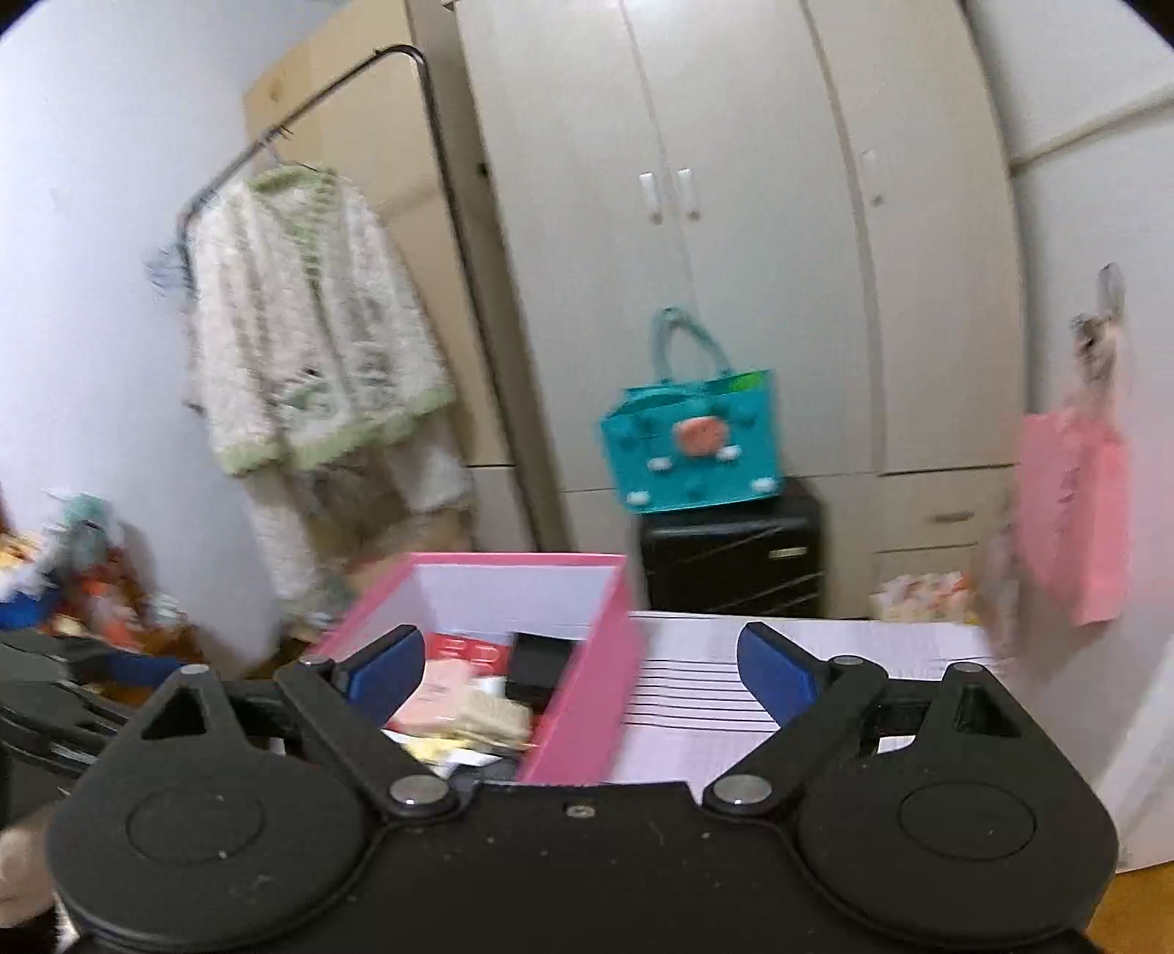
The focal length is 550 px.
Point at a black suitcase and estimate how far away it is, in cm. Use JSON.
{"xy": [739, 558], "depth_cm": 95.4}
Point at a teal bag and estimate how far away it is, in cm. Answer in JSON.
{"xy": [687, 445], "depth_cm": 91.7}
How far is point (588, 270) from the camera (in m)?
1.03
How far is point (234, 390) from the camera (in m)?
0.87
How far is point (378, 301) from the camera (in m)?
1.12
